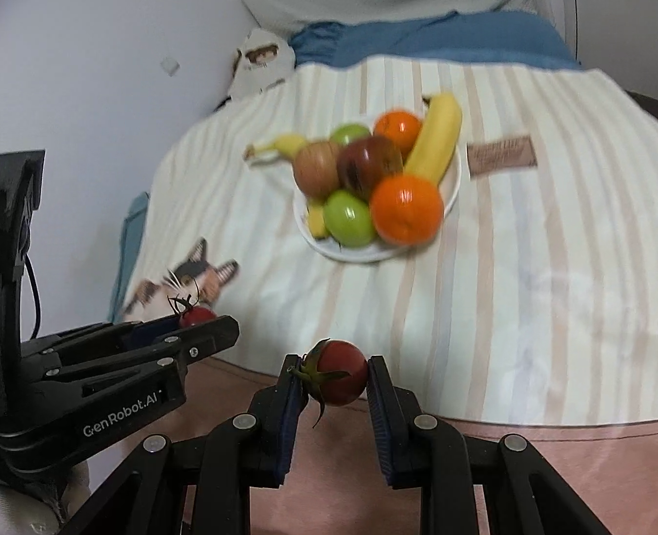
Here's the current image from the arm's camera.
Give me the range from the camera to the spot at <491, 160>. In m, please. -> The depth is 0.265 m.
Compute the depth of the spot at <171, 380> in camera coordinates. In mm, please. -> The spot at <171, 380> sits about 87 mm away.
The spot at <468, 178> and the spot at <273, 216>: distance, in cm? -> I'd say 24.1 cm.
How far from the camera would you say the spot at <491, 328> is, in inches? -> 8.4 in from the camera.
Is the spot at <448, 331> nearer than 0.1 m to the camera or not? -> No
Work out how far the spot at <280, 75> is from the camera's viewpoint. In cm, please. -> 111.1 cm.
